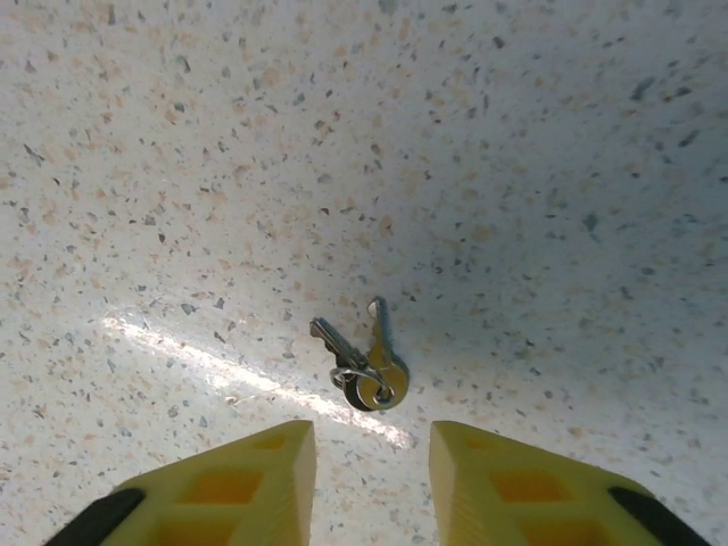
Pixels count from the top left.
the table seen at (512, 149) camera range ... 11 cm
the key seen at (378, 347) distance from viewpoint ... 12 cm
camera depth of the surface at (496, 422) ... 12 cm
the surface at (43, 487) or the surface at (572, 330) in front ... the surface at (572, 330)
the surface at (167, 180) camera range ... 12 cm
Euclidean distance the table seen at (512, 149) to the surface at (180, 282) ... 10 cm
